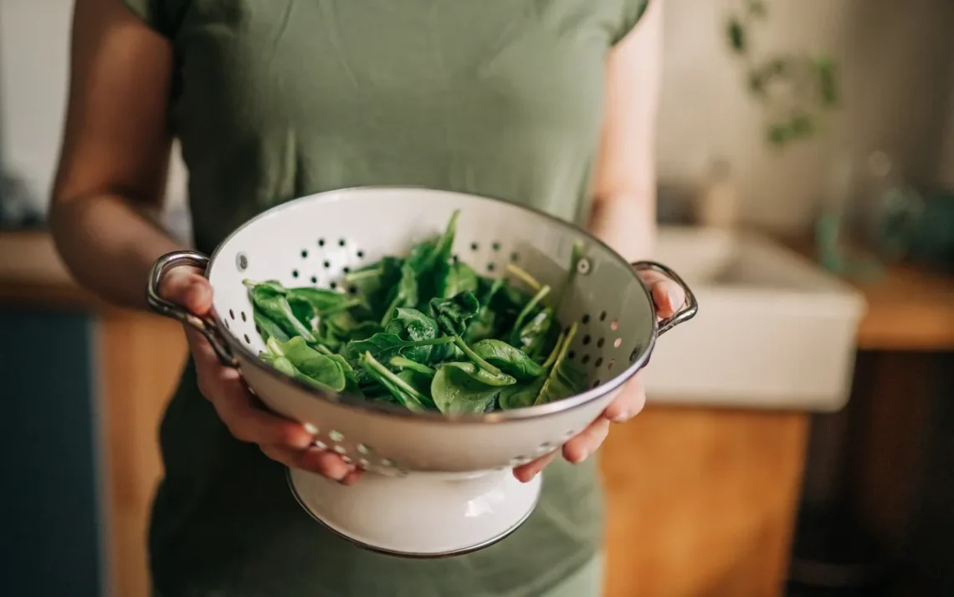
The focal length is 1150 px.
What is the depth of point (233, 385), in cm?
64.6
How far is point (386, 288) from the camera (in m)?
0.780
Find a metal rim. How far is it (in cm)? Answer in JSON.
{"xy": [445, 418], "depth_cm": 56.7}
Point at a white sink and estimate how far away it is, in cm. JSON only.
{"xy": [755, 326], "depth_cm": 132.9}
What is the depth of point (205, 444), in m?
0.813
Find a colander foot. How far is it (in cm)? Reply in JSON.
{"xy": [418, 510], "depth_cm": 68.0}
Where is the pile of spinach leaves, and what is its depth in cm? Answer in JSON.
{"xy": [423, 334], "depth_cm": 69.7}
